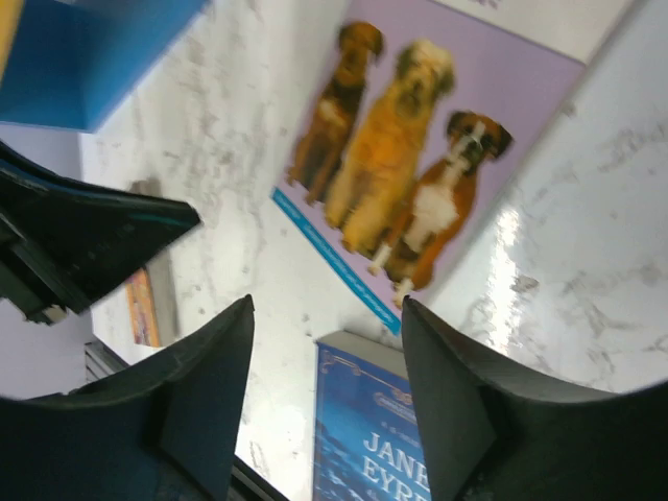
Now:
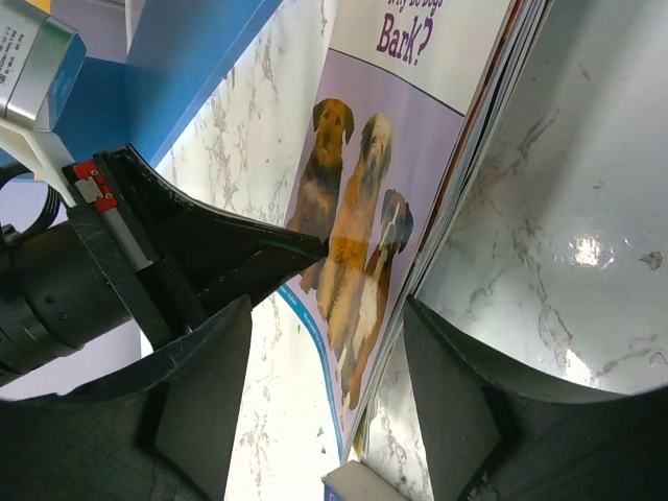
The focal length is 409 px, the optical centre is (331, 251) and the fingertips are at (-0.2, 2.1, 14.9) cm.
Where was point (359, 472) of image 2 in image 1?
[347, 336]
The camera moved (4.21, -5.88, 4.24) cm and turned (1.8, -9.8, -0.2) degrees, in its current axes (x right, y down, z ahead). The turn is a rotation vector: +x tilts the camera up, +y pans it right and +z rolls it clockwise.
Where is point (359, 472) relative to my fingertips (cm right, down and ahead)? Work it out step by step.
In image 1: (347, 336)
Lens distortion: small
With the camera's turn undone = (347, 336) rotated by (-1.8, 9.8, 0.2) degrees = (418, 352)
Disparity in y = 352 − 472 = -120 px
Pixels from centre = 352 − 251 = 101 px
Depth = (focal length × move down − pixels from centre × move ahead) / disparity = (409 × (-5.88) − 101 × 4.24) / (-120) = (-2404.92 − 428.24) / (-120) = -2833.16 / (-120) = 23.6 cm
Right of the camera = (x − centre x) × depth / focal length = (359 − 331) × 23.6 / 409 = 1.6 cm
Down from the camera = (y − centre y) × depth / focal length = (472 − 251) × 23.6 / 409 = 12.8 cm
From the fingertips = (right, down, depth) − fingertips = (1.6, 12.8, 23.6) − (-0.2, 2.1, 14.9) = (1.8, 10.7, 8.7) cm
Would the fingertips close on that exact spot? no
